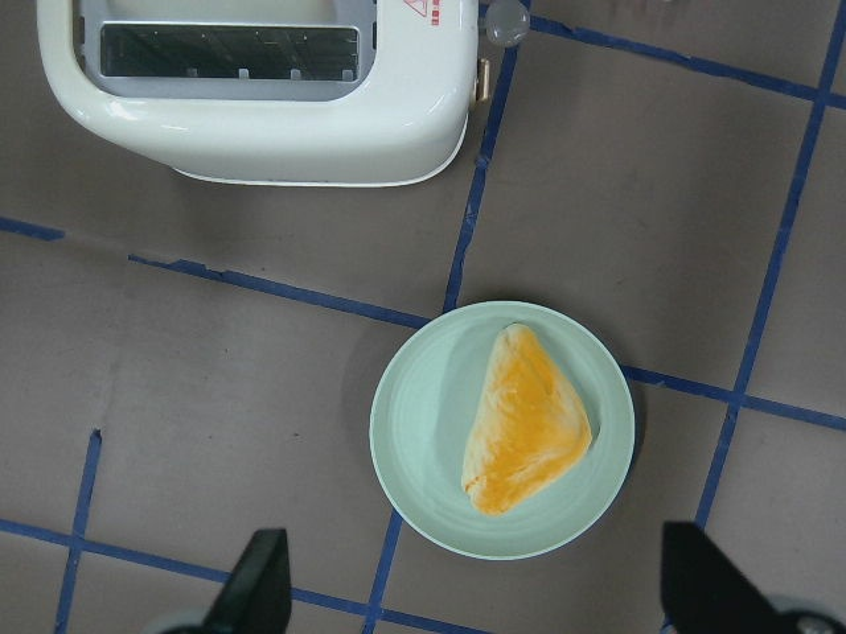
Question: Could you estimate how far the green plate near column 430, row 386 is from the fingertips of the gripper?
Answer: Approx. 314 millimeters.

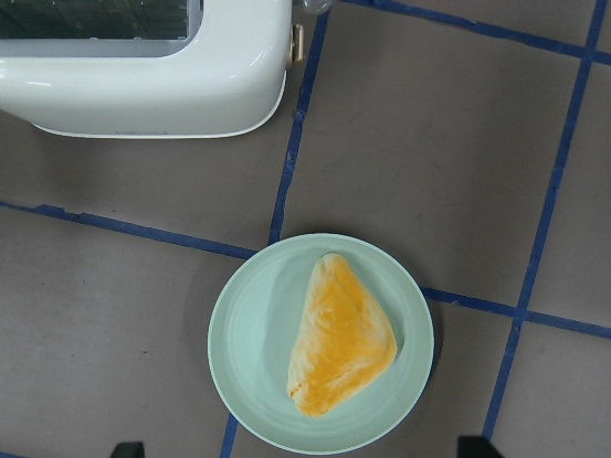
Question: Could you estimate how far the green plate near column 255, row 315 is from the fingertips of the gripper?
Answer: Approx. 305 millimeters.

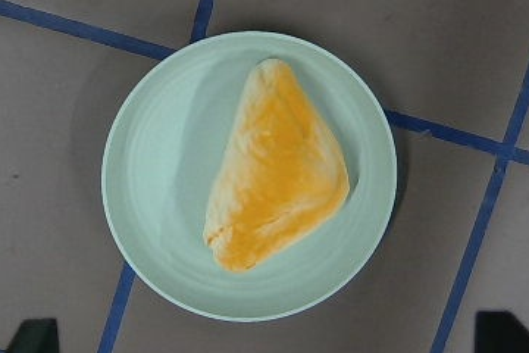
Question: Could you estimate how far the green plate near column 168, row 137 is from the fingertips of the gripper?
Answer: Approx. 309 millimeters.

